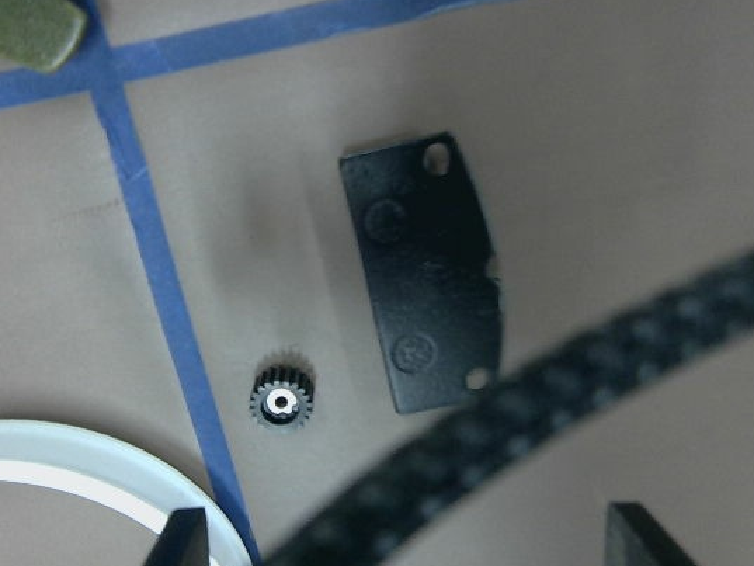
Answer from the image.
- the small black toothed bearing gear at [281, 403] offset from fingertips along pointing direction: 6.3cm.
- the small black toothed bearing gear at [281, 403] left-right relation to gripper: Left.
